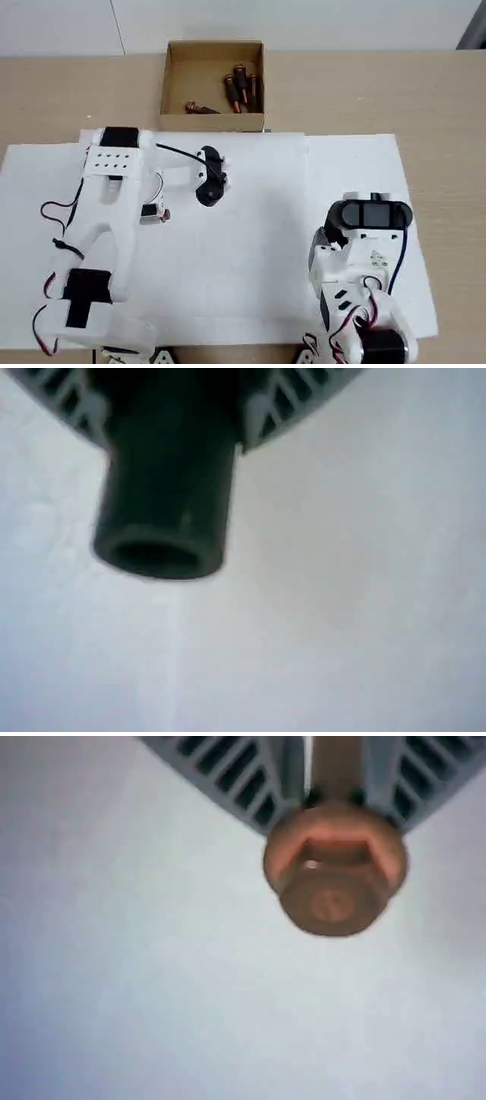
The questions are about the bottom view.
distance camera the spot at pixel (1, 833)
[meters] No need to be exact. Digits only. 0.15
